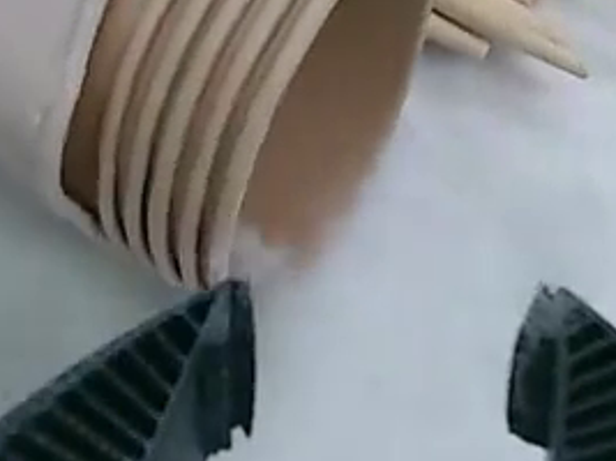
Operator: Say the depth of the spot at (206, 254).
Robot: 16 centimetres.
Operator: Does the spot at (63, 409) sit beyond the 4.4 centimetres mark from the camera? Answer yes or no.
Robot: Yes.
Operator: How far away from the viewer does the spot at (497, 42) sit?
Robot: 22 centimetres.
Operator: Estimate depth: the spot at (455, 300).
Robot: 22 centimetres.
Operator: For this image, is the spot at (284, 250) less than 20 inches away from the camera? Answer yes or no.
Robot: Yes.
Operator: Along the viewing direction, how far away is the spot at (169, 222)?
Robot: 16 centimetres.
